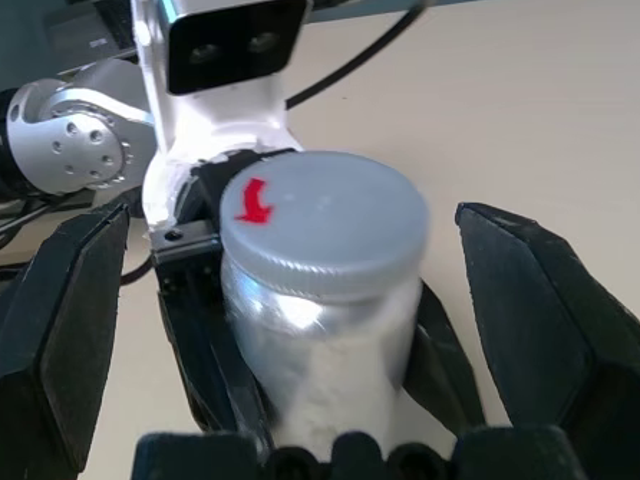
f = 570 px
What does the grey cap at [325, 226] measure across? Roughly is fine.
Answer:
The grey cap at [325, 226] has a width of 47 mm.
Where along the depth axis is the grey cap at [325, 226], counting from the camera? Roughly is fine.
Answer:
The grey cap at [325, 226] sits 130 mm from the camera.
